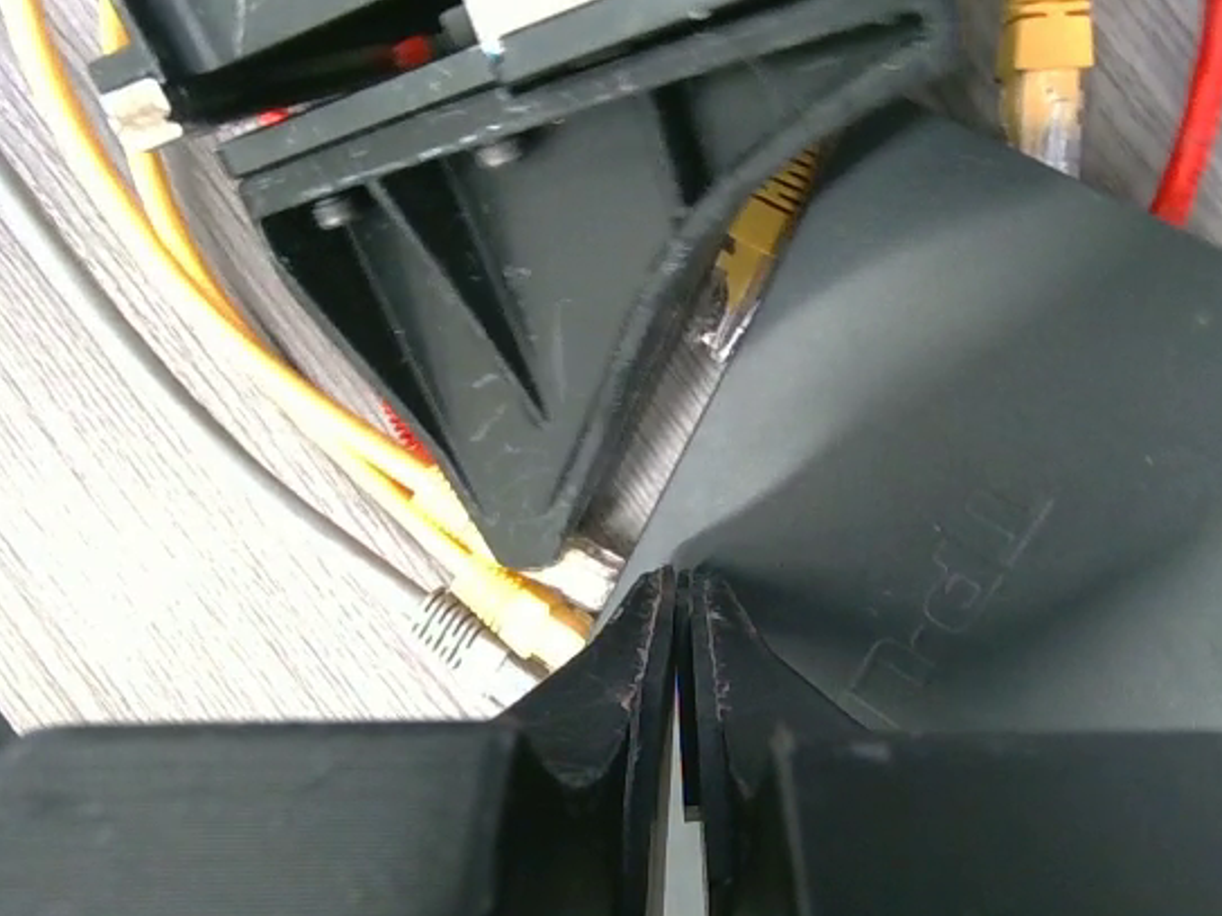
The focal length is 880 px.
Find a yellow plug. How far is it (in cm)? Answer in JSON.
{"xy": [1045, 46], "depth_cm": 13.7}
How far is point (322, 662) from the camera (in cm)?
21.3
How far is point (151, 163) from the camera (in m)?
0.19
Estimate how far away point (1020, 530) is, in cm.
13.3
